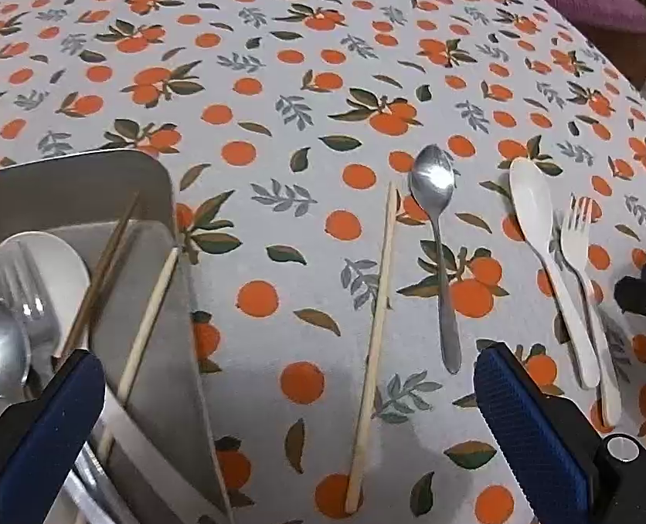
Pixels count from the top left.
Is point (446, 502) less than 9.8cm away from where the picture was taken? No.
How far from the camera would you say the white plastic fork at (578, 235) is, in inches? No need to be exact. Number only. 12
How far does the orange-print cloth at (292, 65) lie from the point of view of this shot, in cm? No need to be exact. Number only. 35
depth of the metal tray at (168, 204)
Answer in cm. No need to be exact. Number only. 22
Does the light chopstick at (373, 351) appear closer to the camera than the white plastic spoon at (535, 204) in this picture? Yes.
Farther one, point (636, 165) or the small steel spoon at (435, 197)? point (636, 165)
